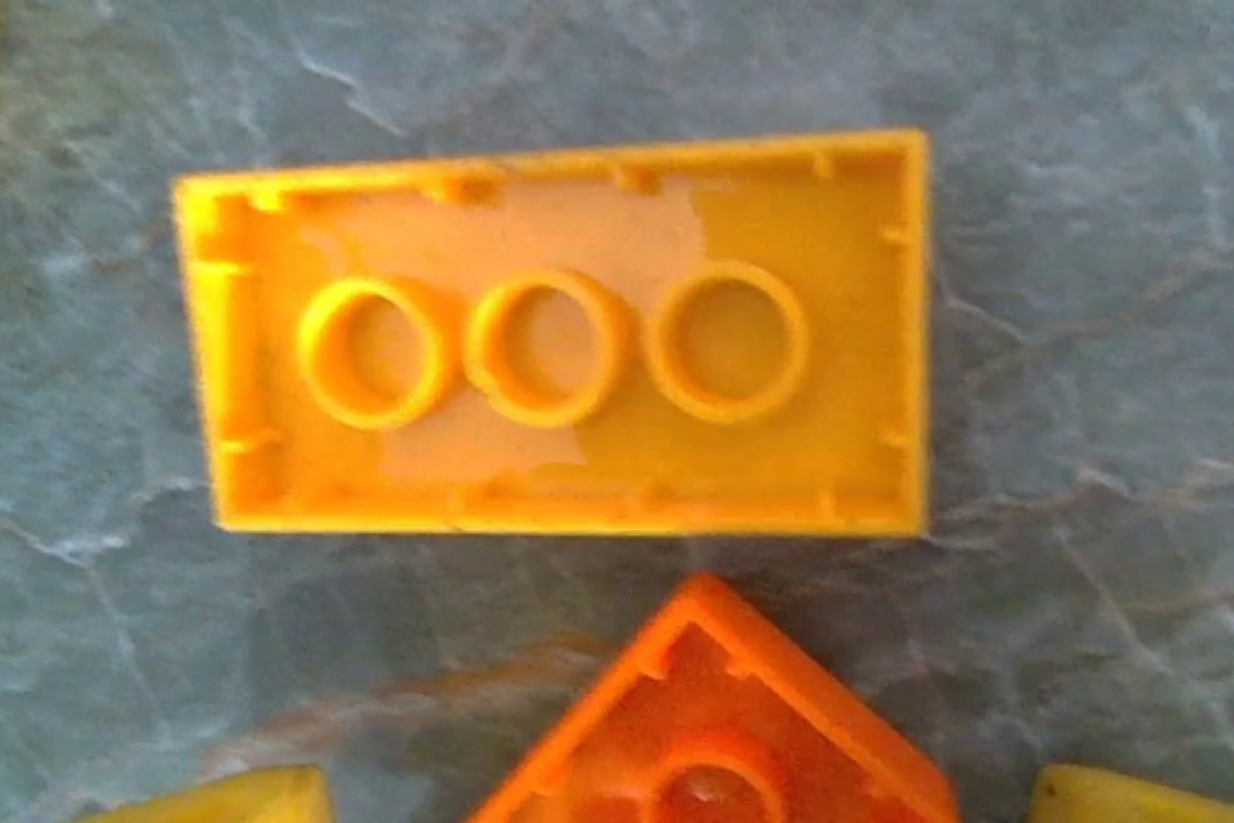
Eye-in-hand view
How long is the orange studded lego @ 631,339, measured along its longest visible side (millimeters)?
Around 64 mm
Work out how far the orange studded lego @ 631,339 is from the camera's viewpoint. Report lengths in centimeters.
Around 8 cm
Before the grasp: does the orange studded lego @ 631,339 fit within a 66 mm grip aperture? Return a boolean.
True
